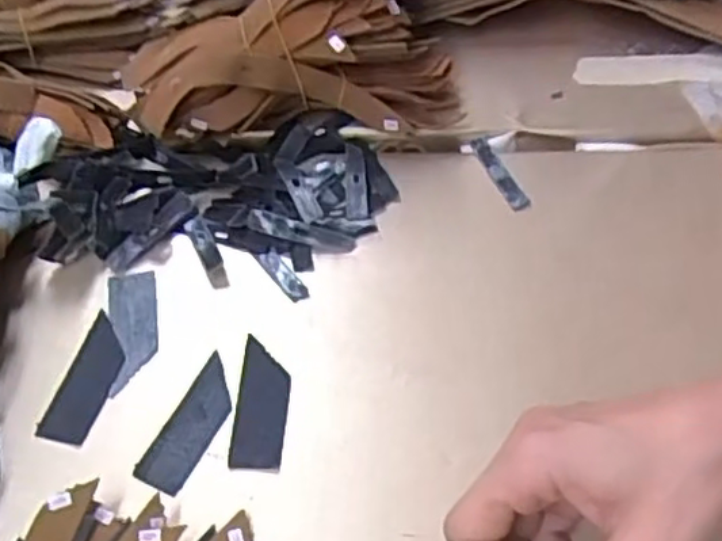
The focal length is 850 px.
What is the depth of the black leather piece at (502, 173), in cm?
46.3
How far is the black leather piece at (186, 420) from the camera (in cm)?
37.5
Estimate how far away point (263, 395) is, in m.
0.379
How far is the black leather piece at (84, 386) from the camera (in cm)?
39.1
